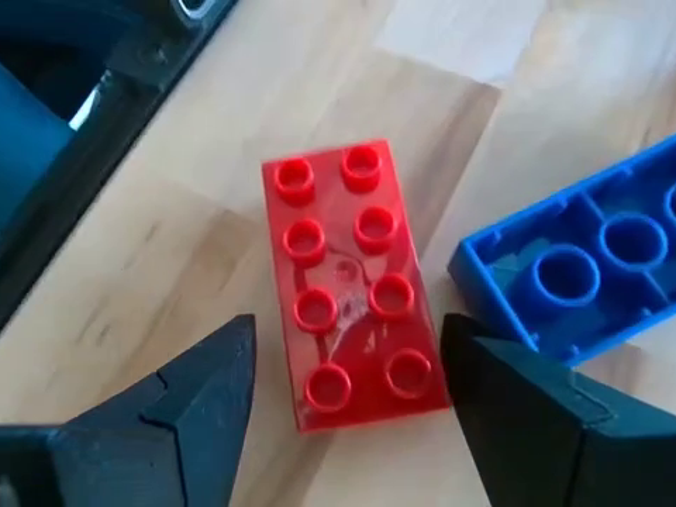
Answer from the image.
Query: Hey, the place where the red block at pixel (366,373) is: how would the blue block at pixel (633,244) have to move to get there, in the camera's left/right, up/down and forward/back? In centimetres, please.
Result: 5.8 to the left, 2.6 down, 0.5 back
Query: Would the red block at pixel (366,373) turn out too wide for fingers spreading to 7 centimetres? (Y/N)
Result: N
